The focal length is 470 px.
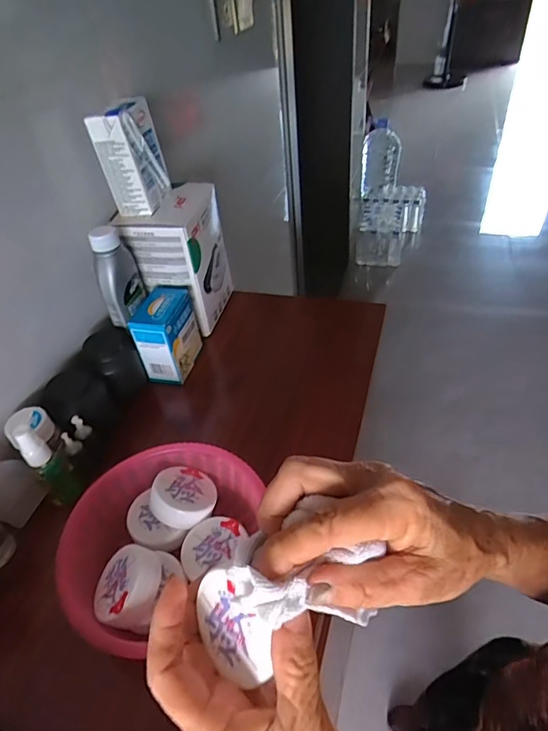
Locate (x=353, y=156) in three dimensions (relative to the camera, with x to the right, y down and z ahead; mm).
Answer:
(400, -1048, 2352)

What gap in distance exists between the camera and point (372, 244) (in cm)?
221.5

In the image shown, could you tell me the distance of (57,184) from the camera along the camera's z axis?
1.767ft

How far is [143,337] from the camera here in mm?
517

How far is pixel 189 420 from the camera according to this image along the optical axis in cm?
62.9

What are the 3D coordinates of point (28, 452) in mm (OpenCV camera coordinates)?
(-215, 77, 408)

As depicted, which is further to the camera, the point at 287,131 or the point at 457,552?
the point at 287,131

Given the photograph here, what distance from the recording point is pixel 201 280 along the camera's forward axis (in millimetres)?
571

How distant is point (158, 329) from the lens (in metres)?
0.508

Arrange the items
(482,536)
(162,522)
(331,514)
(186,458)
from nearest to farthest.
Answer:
1. (331,514)
2. (482,536)
3. (162,522)
4. (186,458)

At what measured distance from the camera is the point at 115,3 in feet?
4.041

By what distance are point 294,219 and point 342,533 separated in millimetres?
1252

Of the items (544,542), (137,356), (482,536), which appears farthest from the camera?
(137,356)

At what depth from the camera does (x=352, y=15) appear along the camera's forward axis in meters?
1.435

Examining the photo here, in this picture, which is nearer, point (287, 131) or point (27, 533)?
point (27, 533)

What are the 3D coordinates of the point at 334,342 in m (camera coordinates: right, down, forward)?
(0.091, -0.035, 0.700)

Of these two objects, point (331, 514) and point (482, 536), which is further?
point (482, 536)

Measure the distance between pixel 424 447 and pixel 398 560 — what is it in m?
1.597

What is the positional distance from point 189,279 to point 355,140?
216.2 cm

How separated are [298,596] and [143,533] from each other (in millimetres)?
228

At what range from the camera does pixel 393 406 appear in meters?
1.735

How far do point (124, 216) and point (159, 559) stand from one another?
1.242 ft

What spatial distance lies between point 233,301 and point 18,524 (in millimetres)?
386
